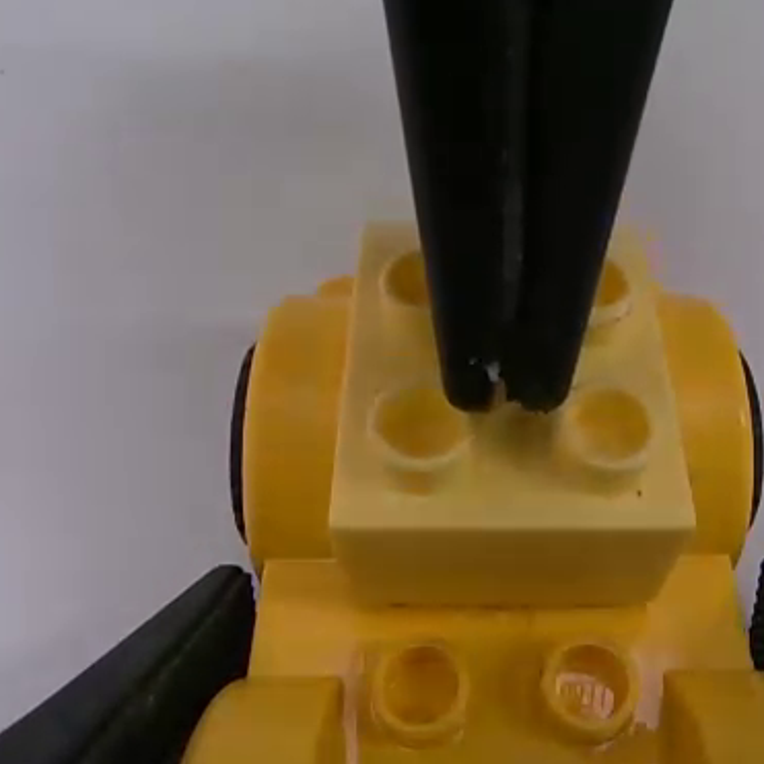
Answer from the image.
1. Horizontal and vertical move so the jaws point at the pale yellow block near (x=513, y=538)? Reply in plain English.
Move 0.1cm right and 2.4cm up.
